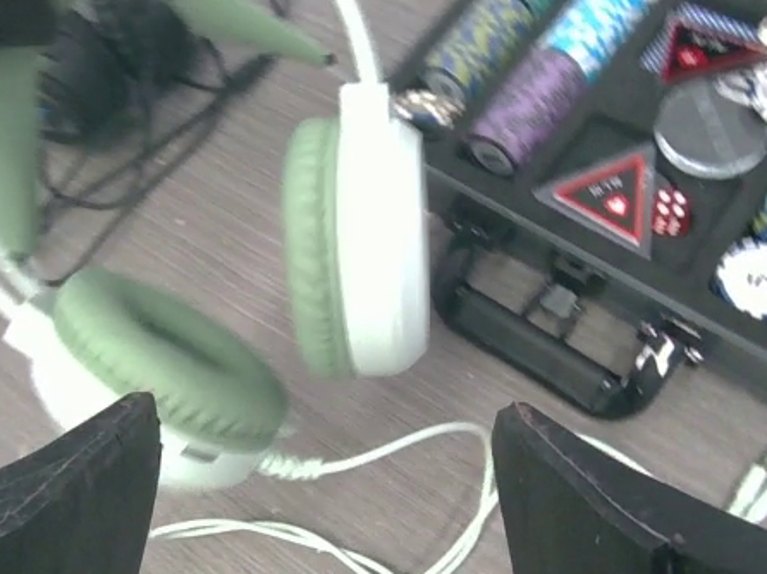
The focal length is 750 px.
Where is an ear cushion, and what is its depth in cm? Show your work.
Pixel: (141, 339)
Endpoints: (59, 288), (277, 430)
Apparent size = √((277 − 59)² + (430 − 288)²) = 260 px
Physical size ≈ 9.7 cm
Distance = focal length × physical size / apparent size = 750 × 9.7 / 260 = 28.0 cm
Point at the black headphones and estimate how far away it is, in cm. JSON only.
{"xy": [121, 52], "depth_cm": 50.0}
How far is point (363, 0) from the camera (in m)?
0.561
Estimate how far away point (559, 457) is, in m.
0.108
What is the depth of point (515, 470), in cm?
13.1
